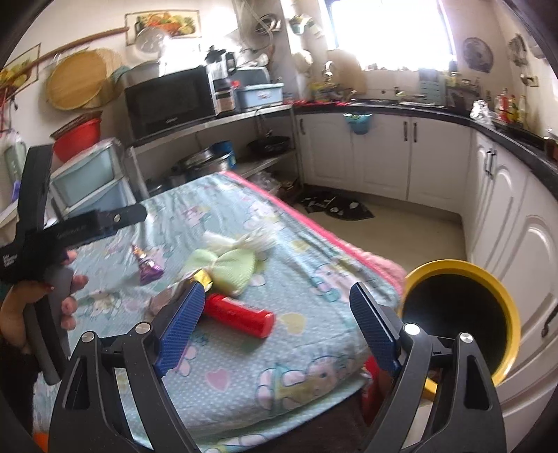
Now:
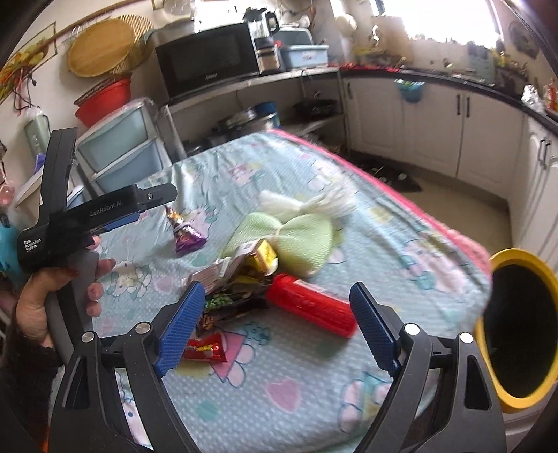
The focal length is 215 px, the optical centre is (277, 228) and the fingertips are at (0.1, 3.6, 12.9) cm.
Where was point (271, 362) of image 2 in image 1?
[209, 357]
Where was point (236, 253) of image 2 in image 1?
[181, 279]
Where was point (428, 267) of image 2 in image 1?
[335, 284]
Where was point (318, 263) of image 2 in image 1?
[240, 285]
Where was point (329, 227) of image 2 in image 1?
[252, 258]
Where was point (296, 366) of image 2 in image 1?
[226, 359]
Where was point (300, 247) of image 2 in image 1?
[227, 274]
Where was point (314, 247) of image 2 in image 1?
[237, 273]
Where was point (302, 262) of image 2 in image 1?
[229, 284]
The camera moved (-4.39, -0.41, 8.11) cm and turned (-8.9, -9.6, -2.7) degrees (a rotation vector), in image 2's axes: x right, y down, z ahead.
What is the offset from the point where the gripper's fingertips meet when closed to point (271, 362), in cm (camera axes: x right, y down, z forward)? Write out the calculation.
Match in image 1: (209, 357)
Lens distortion: too large to triangulate
Depth by eye ≈ 16.3 cm
Right of the camera ≈ -0.5 cm
Down from the camera ≈ 11.8 cm
Offset = (right, down, depth) - fingertips = (-0.5, 11.8, 16.3) - (0.1, 3.6, 12.9) = (-0.6, 8.2, 3.4) cm
Would the fingertips close on that exact spot? no
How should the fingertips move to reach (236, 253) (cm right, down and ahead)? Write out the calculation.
Match in image 1: (181, 279)
Lens distortion: too large to triangulate
Depth by eye ≈ 19.4 cm
Right of the camera = (x - centre x) * depth / focal length = (236 - 277) * 19.4 / 215 = -3.7 cm
Down from the camera = (y - centre y) * depth / focal length = (253 - 228) * 19.4 / 215 = 2.3 cm
Offset = (right, down, depth) - fingertips = (-3.7, 2.3, 19.4) - (0.1, 3.6, 12.9) = (-3.8, -1.3, 6.5) cm
Would the fingertips close on that exact spot? no
